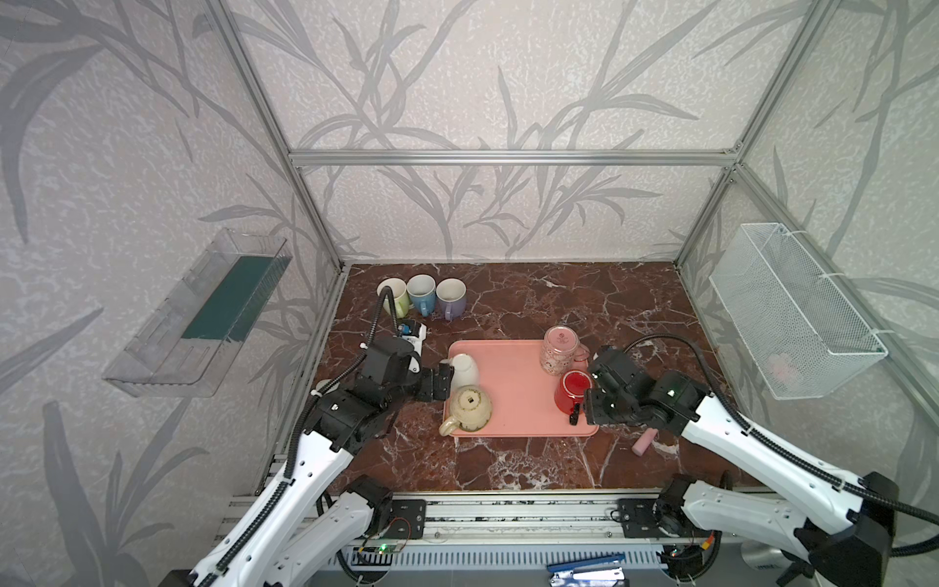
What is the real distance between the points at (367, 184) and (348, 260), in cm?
32.9
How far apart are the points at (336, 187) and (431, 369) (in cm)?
70.0
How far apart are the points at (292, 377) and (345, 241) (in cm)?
45.7
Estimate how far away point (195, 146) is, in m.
0.693
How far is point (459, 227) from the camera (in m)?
1.183
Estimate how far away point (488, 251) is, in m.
1.254
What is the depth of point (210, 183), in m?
0.732
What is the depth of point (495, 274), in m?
1.215
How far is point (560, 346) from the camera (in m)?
0.893
